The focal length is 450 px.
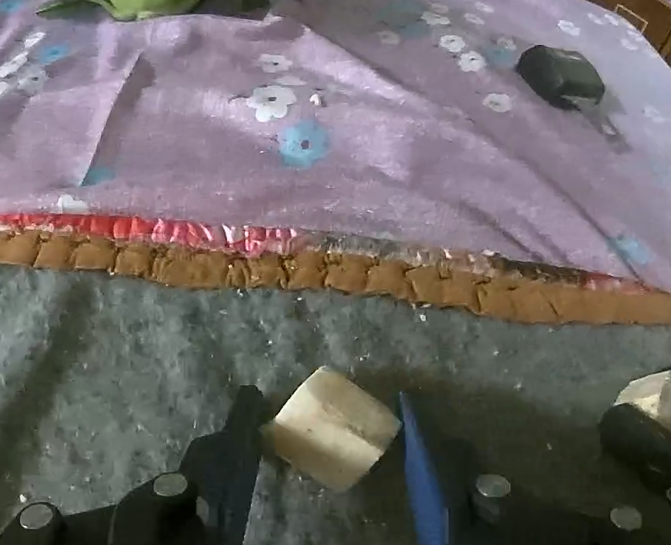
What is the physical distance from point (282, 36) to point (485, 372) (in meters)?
0.21

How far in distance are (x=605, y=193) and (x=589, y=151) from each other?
3.4 centimetres

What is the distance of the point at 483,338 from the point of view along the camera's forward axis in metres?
0.14

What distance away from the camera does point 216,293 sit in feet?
0.45

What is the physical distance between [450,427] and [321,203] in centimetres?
8.9

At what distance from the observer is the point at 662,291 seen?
0.526 ft

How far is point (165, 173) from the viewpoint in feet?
0.55

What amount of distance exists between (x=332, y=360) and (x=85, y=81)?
0.20 meters

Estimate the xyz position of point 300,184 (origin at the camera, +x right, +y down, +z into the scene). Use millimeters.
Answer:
(-13, -33, 167)

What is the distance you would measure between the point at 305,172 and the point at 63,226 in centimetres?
9.2

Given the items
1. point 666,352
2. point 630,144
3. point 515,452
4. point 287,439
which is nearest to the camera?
point 287,439

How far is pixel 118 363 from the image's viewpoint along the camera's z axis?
121 mm

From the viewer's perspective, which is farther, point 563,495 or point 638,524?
point 563,495

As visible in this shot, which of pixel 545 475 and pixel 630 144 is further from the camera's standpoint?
pixel 630 144

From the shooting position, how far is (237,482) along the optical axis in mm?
81

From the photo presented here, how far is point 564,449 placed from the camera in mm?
126

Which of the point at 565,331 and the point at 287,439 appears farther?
the point at 565,331

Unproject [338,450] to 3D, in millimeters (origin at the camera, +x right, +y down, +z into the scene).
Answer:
(1, 42, 101)

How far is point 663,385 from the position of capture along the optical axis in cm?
11.8

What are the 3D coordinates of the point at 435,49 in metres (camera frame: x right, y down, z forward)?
(0.064, -0.144, 0.264)

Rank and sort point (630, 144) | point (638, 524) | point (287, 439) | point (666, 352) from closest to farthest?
point (638, 524), point (287, 439), point (666, 352), point (630, 144)

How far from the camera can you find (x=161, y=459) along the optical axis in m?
0.11

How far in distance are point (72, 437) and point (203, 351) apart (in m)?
0.05
